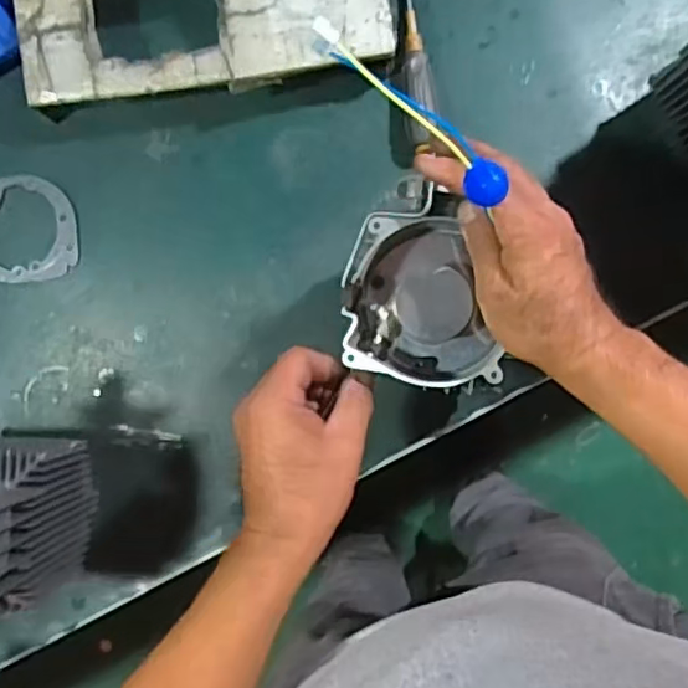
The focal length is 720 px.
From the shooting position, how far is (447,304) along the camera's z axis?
47.6 cm

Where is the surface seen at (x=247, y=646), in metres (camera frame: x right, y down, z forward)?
(-0.052, 0.164, 0.396)

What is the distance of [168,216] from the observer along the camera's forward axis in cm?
68.4

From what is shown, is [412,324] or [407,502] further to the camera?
[407,502]

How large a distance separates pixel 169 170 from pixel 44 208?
0.409 ft

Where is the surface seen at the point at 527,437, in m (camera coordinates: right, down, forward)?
(0.353, 0.180, 1.370)

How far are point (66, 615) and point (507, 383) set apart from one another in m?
0.463

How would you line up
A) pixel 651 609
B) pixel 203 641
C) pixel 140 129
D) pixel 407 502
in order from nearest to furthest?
1. pixel 203 641
2. pixel 651 609
3. pixel 140 129
4. pixel 407 502

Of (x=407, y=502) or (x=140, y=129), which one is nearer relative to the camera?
(x=140, y=129)

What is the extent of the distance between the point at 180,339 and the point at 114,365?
0.067m

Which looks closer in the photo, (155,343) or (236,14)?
(236,14)

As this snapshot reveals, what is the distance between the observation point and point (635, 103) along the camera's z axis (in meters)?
0.656

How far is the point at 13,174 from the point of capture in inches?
27.20

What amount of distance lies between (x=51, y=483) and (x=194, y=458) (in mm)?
138

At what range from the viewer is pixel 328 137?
668 millimetres

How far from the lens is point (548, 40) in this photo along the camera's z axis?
668 mm

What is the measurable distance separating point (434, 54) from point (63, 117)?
35.4 cm

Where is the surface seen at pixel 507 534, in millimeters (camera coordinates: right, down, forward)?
(203, 237, 888)

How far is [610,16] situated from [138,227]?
1.615 feet

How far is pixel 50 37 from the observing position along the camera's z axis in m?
0.635

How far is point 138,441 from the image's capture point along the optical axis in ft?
2.248

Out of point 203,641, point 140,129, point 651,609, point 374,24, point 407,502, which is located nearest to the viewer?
point 203,641

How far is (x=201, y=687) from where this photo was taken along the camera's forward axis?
37.3 centimetres
